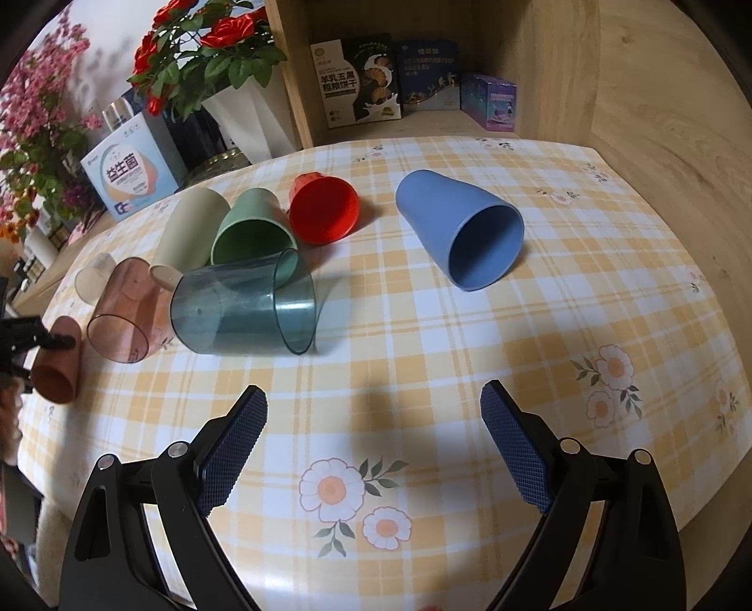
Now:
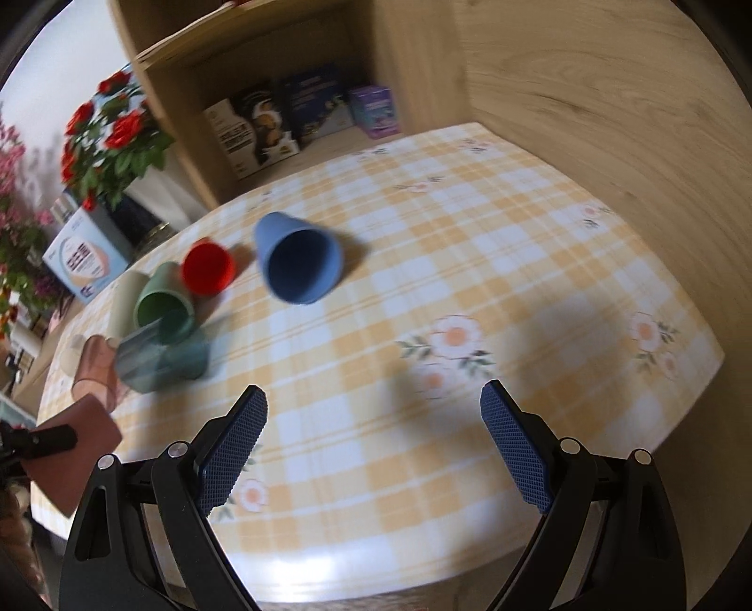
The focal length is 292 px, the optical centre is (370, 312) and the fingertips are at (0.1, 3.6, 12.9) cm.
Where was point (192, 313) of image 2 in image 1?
[295, 260]
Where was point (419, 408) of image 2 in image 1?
[589, 435]
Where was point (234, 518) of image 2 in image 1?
[349, 554]
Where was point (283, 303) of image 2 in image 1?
[440, 281]
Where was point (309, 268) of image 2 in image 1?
[482, 249]
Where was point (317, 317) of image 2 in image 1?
[483, 311]
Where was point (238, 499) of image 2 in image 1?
[360, 532]
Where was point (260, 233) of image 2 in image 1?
[415, 188]
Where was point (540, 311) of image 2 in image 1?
[668, 359]
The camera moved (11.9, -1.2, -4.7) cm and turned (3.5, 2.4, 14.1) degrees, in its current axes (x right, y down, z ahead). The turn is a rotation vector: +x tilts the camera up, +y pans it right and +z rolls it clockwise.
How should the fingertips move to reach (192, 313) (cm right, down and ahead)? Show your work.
Same point in image 1: (295, 260)
Lens distortion: too large to triangulate
Depth ~ 28.3 cm
Right of the camera ~ -20.1 cm
Down from the camera ~ 0.0 cm
Offset = (right, down, depth) - fingertips = (-20.1, 0.0, 28.3) - (0.1, 3.6, 12.9) = (-20.2, -3.6, 15.4) cm
Would the fingertips close on that exact spot? no
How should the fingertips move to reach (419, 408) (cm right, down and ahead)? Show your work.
Same point in image 1: (589, 435)
Lens distortion: too large to triangulate
Depth ~ 18.5 cm
Right of the camera ~ 3.2 cm
Down from the camera ~ 6.4 cm
Offset = (right, down, depth) - fingertips = (3.2, 6.4, 18.5) - (0.1, 3.6, 12.9) = (3.1, 2.8, 5.6) cm
Would the fingertips close on that exact spot? no
